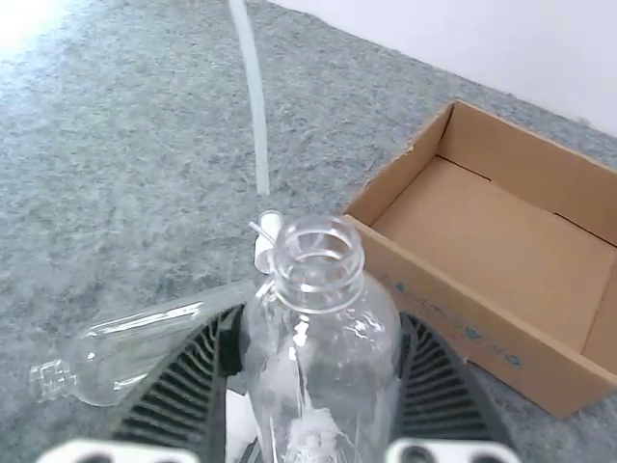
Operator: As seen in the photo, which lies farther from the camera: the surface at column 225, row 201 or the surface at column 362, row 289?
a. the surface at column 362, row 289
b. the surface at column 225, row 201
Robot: b
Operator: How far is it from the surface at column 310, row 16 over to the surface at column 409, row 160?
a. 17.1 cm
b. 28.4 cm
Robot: b
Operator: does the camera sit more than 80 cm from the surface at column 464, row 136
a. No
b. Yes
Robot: a
